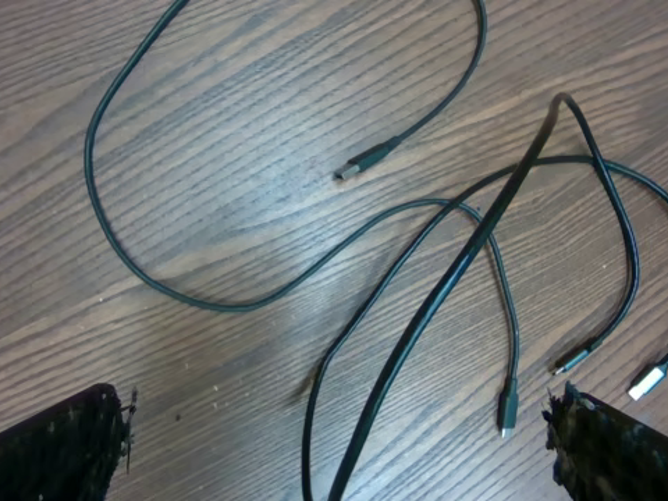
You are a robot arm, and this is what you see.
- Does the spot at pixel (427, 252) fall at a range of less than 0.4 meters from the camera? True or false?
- true
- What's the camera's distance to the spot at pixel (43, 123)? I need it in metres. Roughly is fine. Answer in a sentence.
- The camera is separated from the spot at pixel (43, 123) by 0.27 meters.
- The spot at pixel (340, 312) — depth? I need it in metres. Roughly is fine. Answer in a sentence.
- The estimated depth of the spot at pixel (340, 312) from the camera is 0.30 meters.
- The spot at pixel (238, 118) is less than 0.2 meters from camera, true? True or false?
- false
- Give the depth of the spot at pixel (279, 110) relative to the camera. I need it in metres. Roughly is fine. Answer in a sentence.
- The camera is separated from the spot at pixel (279, 110) by 0.29 meters.
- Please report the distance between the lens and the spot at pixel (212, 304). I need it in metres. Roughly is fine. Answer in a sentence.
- The spot at pixel (212, 304) sits 0.28 meters from the camera.
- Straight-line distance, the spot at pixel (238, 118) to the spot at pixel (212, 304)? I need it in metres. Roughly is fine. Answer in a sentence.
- Measured in 3D, the distance from the spot at pixel (238, 118) to the spot at pixel (212, 304) is 0.12 meters.
